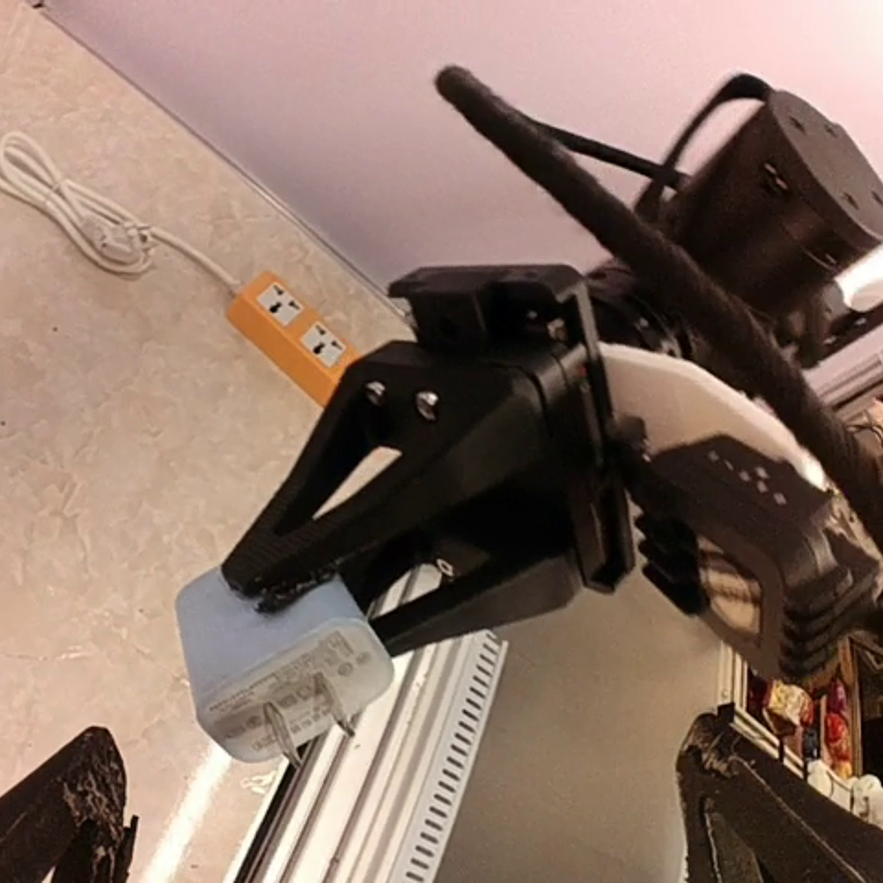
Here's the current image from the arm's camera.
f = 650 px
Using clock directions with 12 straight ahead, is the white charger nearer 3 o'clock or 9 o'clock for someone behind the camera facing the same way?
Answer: 9 o'clock
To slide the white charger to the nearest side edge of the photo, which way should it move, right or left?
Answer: left
